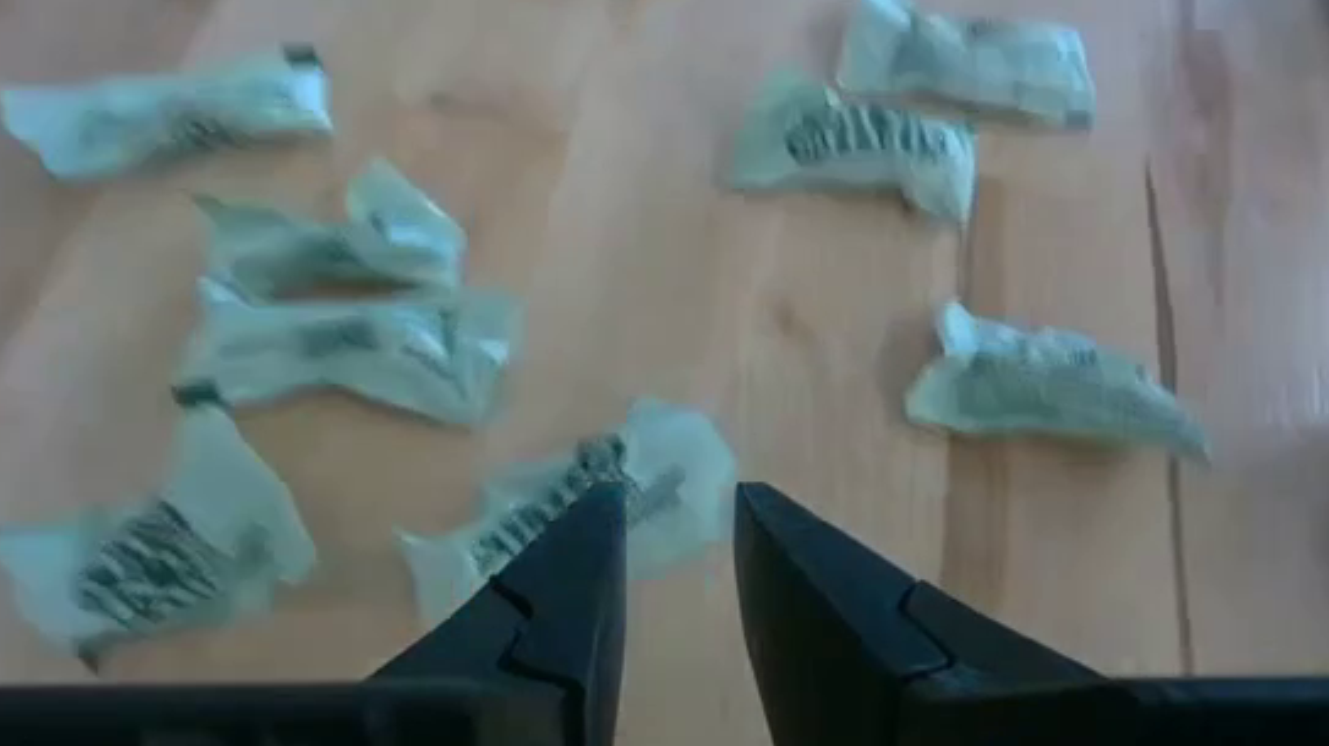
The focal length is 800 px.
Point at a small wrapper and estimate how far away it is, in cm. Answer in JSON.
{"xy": [113, 125], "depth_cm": 15.9}
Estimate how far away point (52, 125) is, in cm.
15.6
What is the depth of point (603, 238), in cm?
16.6
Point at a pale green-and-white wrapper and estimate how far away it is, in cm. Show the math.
Pixel: (1014, 382)
Endpoints: (1055, 435), (1077, 334)
Size in the image = sqrt((1077 - 1055)**2 + (435 - 334)**2) = 103 px
Physical size ~ 2.0 cm
Depth = focal length * physical size / size in the image = 800 * 2.0 / 103 = 15.5 cm
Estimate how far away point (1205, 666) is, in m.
0.138
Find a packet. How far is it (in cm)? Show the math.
Pixel: (994, 64)
Endpoints: (847, 28), (1088, 69)
Size in the image = sqrt((1088 - 847)**2 + (69 - 28)**2) = 244 px
Physical size ~ 5.7 cm
Depth = focal length * physical size / size in the image = 800 * 5.7 / 244 = 18.7 cm
